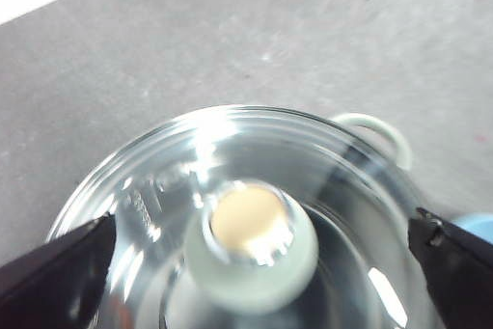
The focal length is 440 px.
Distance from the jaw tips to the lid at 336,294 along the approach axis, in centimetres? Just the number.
16.5

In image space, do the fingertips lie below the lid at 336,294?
no

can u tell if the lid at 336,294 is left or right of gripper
right

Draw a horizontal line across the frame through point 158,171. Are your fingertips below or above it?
below

